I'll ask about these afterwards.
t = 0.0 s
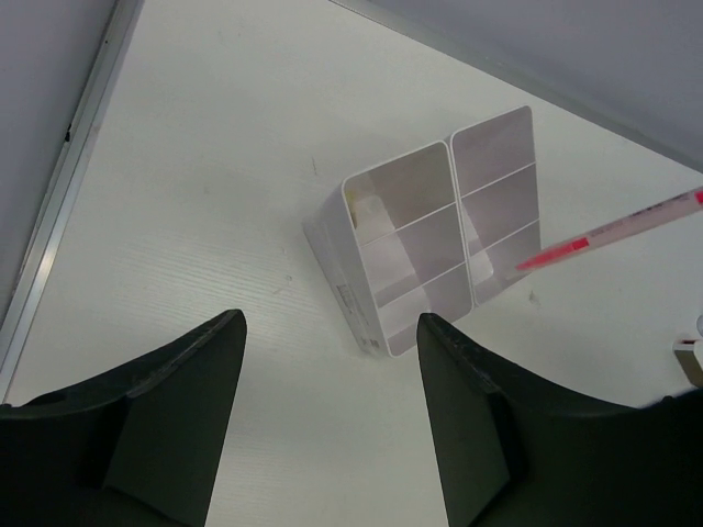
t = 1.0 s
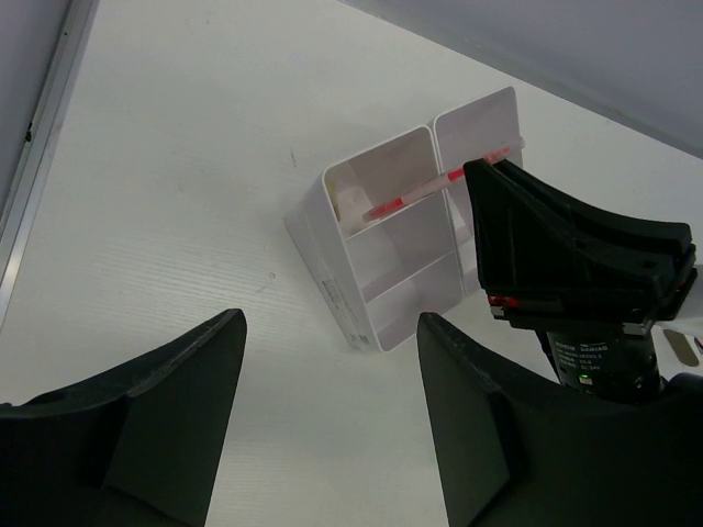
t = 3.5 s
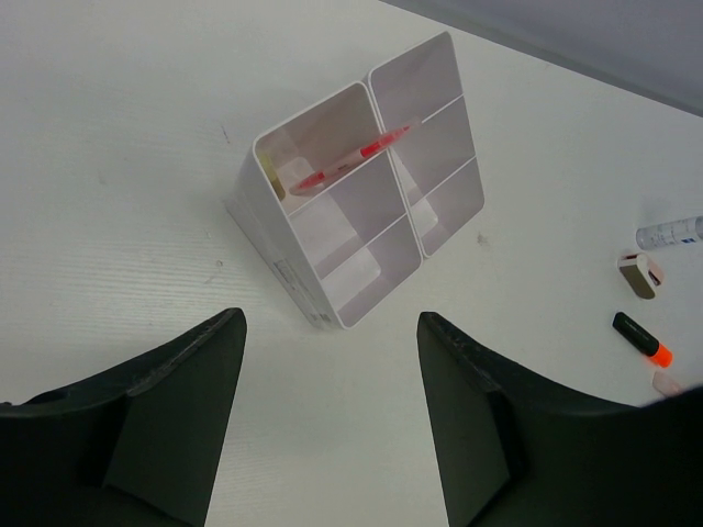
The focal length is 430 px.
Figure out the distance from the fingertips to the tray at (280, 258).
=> 19.5 centimeters
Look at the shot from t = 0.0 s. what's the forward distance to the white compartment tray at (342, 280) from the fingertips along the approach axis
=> 15.1 centimeters
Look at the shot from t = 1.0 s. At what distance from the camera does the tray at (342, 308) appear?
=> 37.6 centimeters
